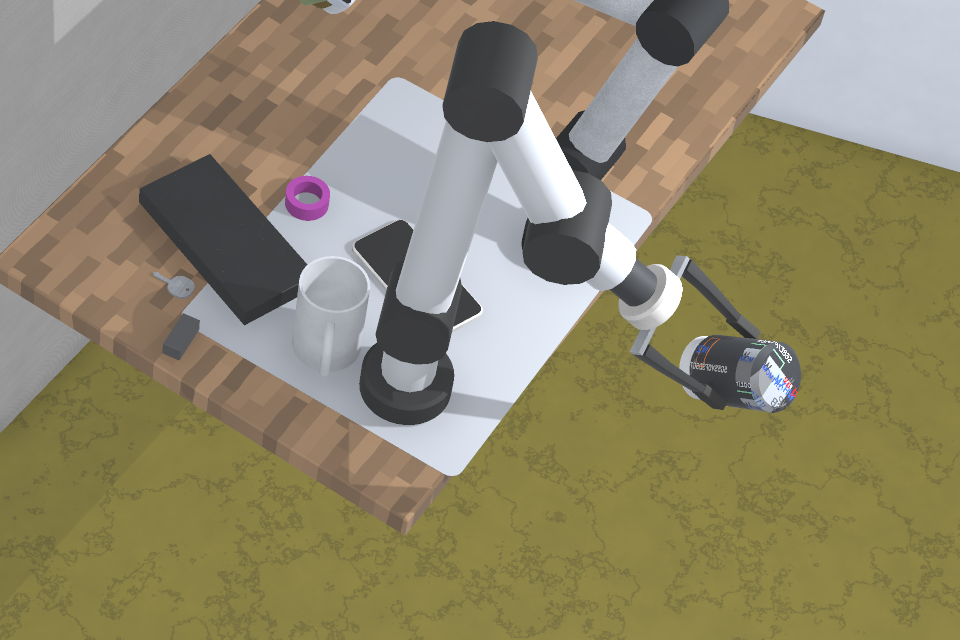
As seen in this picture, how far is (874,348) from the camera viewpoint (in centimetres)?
396.7

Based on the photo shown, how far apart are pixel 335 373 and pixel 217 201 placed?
244 mm

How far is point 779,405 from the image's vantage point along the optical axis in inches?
104.20

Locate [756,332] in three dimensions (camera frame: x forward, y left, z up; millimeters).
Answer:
(2687, -279, -13)

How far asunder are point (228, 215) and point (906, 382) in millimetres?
1400

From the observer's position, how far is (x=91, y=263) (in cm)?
285.7

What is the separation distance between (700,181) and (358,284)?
1426mm

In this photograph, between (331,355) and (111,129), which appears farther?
(111,129)

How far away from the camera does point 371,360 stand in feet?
9.13

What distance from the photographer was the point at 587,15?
317.1cm

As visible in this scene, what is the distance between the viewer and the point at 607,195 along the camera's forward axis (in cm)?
253.4

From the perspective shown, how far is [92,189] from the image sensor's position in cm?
291.8

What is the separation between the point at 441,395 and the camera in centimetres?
276.9

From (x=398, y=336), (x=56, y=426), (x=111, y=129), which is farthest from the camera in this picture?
(x=56, y=426)

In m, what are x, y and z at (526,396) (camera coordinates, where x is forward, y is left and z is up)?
(3.832, -0.067, -0.110)

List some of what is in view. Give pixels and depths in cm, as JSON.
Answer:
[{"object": "key", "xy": [177, 285], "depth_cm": 285.0}]

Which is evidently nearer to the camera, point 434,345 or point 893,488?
point 434,345

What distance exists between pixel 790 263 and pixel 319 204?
1298 millimetres
